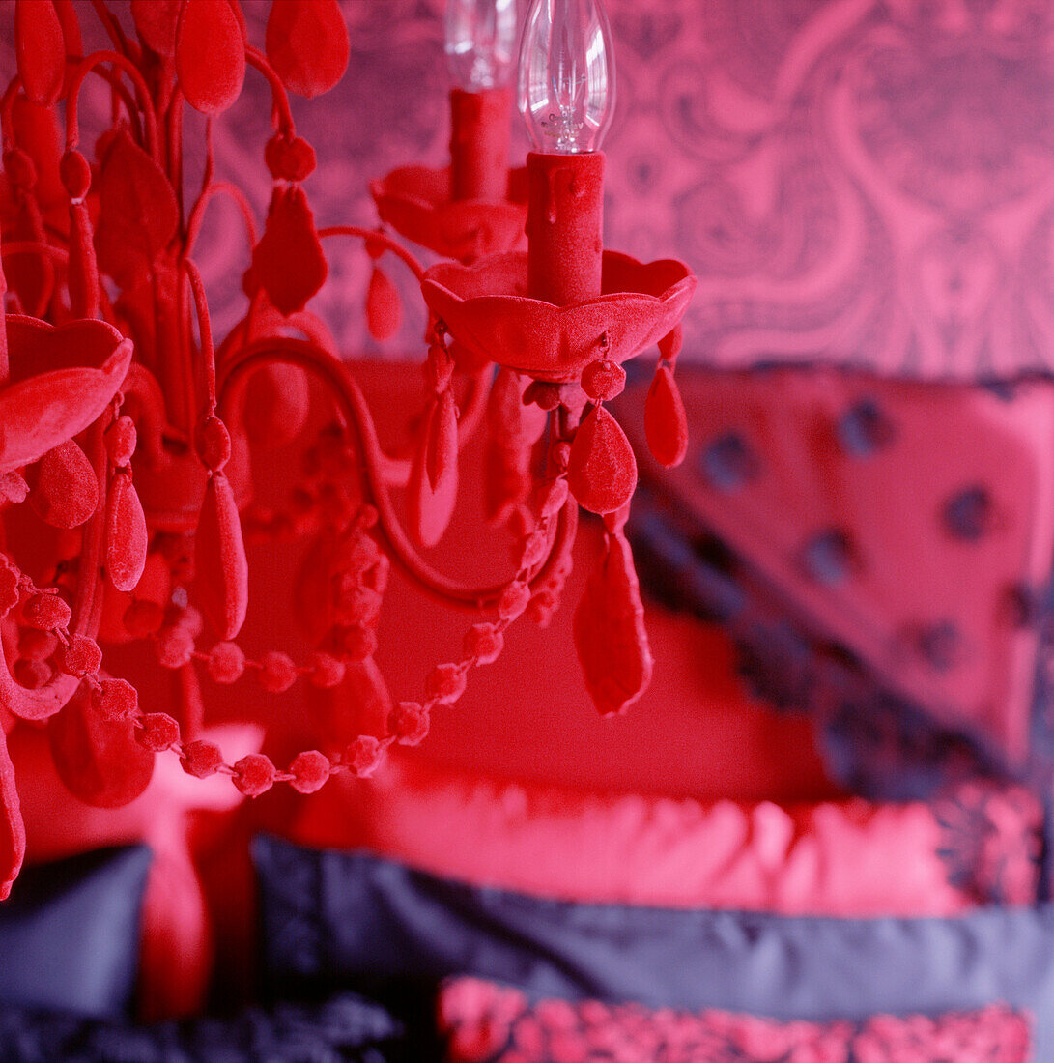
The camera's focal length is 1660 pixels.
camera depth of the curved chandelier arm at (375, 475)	62.1cm.
